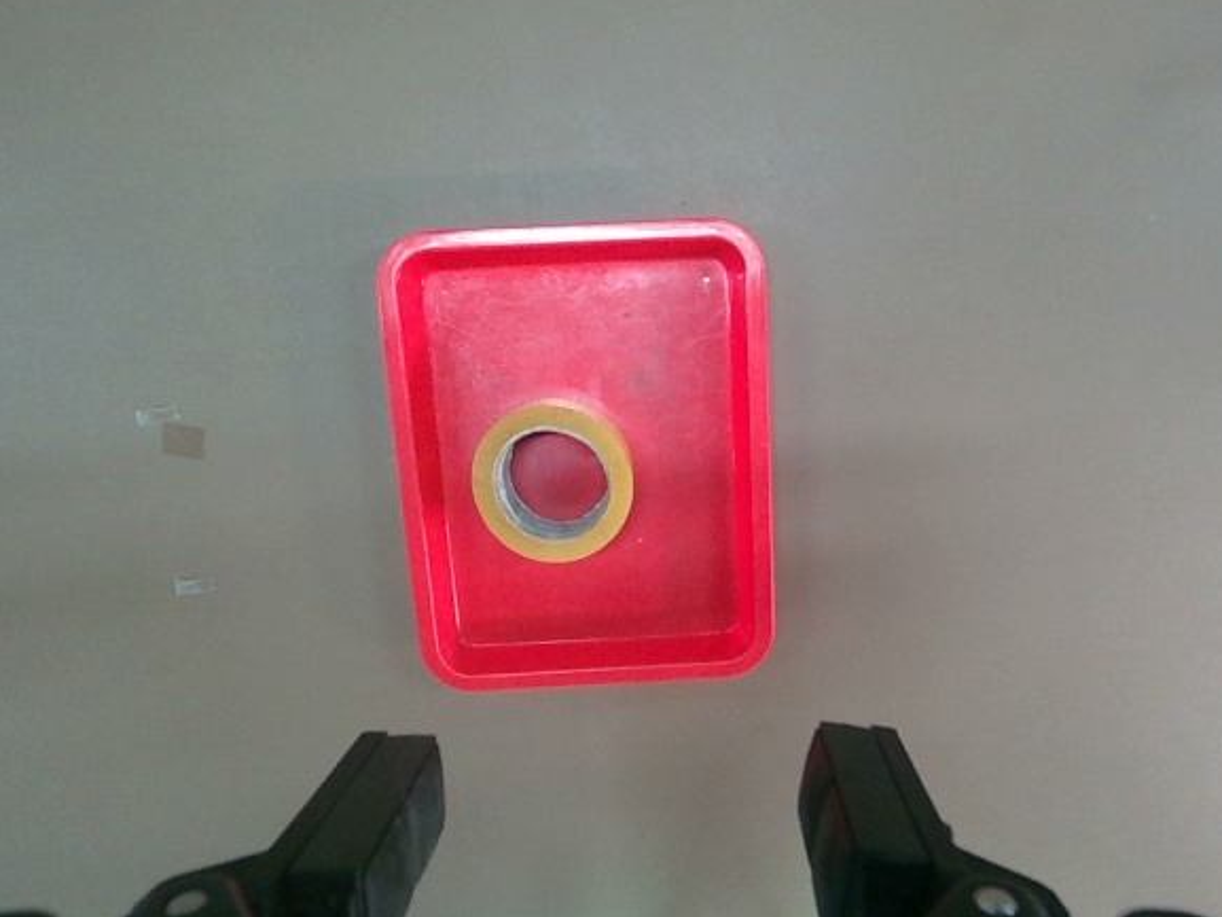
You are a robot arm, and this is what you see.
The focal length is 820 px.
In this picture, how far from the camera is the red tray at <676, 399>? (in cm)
60.4
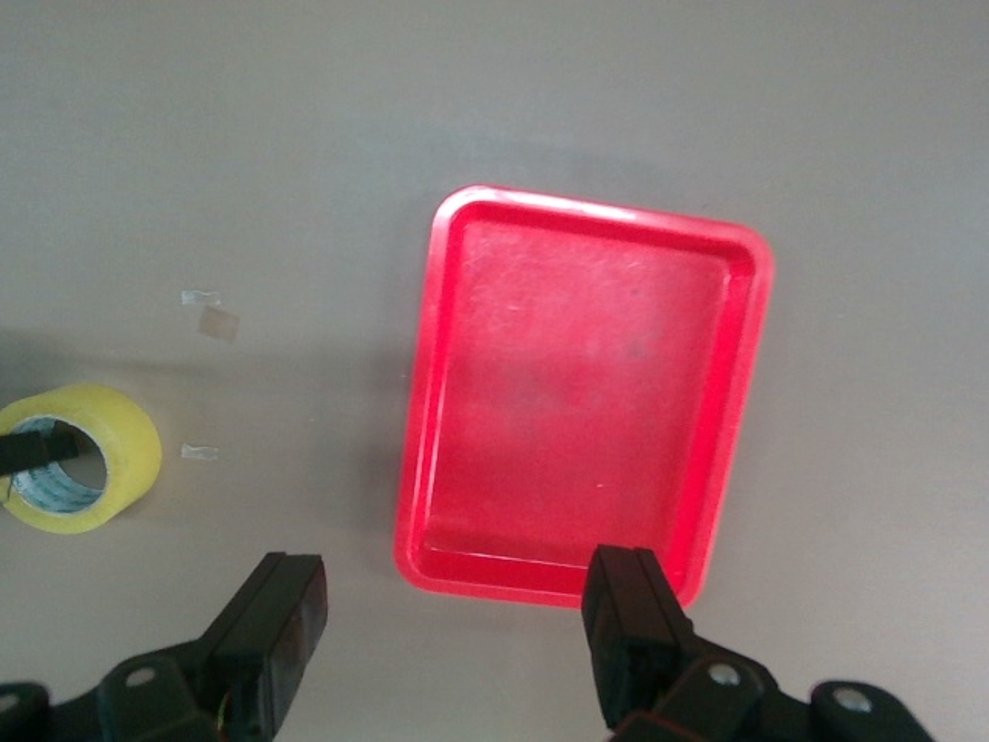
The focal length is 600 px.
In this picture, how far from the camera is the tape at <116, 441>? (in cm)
45.1
